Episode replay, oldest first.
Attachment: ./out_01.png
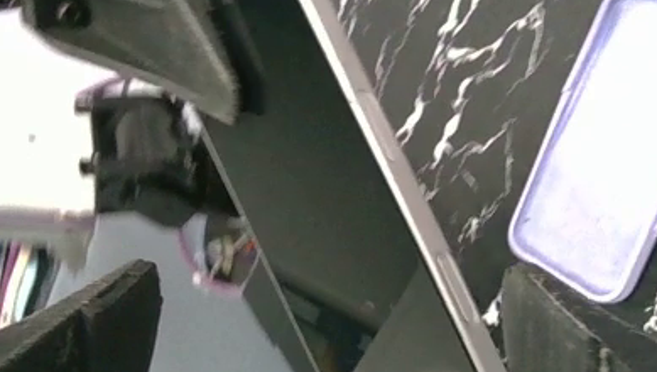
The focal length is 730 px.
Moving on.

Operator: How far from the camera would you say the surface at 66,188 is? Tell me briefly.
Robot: 0.487 meters from the camera.
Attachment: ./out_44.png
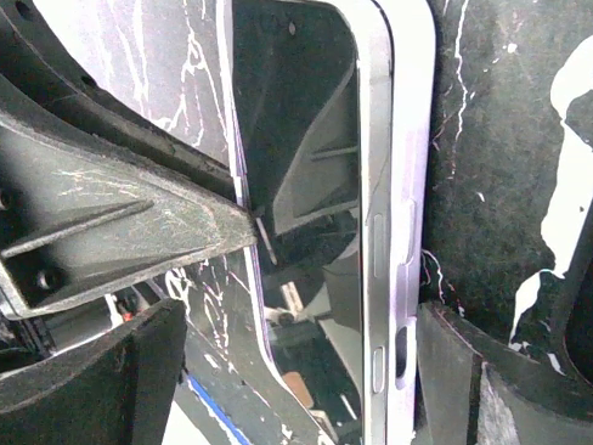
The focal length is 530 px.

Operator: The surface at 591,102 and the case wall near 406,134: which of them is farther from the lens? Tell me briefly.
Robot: That's the case wall near 406,134.
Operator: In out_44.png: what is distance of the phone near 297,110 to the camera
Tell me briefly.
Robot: Depth: 0.134 meters.
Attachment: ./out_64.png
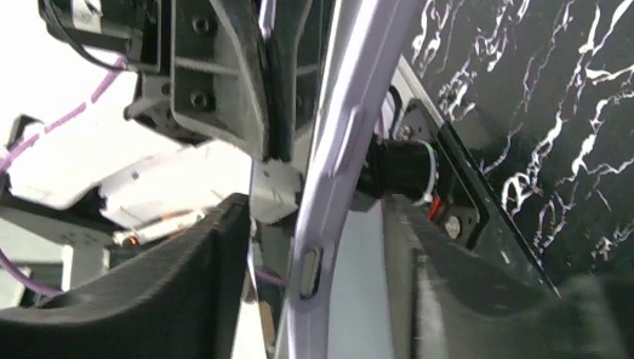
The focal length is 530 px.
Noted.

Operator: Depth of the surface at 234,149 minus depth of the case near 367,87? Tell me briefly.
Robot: The gap is 0.387 meters.
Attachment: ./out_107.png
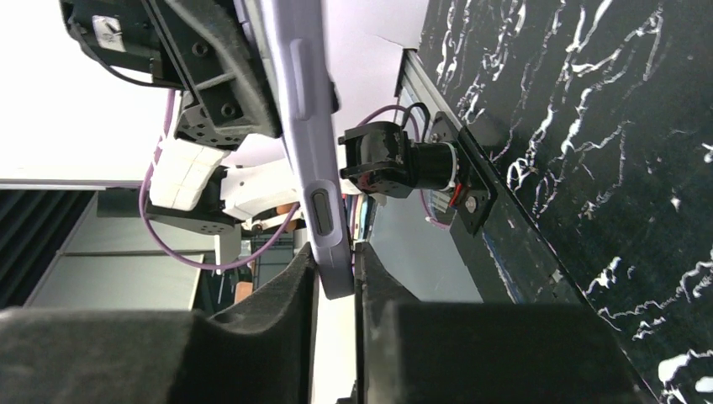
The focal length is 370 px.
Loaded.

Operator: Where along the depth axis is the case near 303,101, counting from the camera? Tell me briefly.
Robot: I'd say 0.078 meters.
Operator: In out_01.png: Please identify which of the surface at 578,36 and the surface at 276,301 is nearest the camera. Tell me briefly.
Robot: The surface at 578,36 is nearer.
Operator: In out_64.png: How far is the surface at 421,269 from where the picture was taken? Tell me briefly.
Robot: 0.103 meters.
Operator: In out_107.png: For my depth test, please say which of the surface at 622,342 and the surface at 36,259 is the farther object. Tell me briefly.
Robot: The surface at 36,259, I'd say.
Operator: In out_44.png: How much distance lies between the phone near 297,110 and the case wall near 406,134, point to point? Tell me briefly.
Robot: They're about 0.031 meters apart.
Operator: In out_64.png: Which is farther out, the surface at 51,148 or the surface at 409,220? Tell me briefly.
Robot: The surface at 51,148 is deeper.
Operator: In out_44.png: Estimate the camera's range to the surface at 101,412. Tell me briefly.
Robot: It's about 0.094 meters away.
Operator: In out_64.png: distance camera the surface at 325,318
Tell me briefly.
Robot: The depth is 0.142 meters.
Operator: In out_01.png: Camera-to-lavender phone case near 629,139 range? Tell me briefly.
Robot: 0.355 meters.
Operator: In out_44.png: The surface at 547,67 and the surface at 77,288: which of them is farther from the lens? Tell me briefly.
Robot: The farther one is the surface at 77,288.
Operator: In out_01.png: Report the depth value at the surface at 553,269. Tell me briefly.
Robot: The depth is 0.378 meters.
